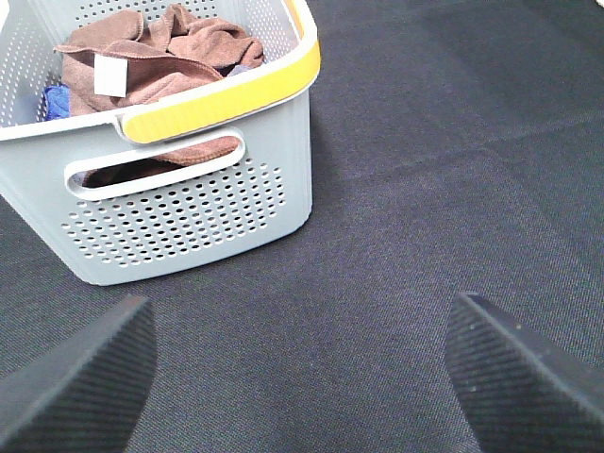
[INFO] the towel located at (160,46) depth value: 58.4 cm
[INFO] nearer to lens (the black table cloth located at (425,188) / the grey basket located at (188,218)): the grey basket
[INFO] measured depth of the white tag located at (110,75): 41.4 cm
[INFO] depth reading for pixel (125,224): 35.8 cm
